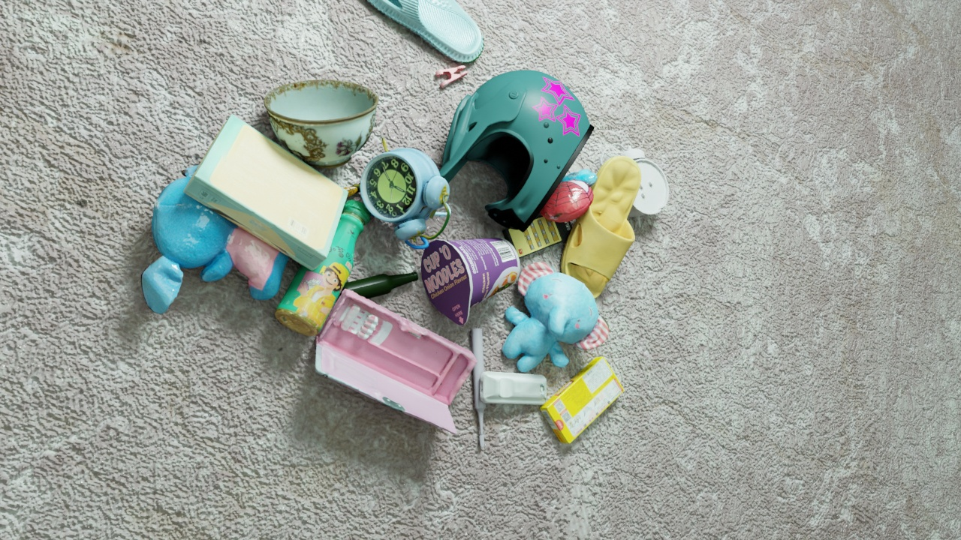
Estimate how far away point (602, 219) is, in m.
1.16
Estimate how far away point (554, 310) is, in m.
1.08
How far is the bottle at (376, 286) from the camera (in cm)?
104.8
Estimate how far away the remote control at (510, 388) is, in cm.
111.9
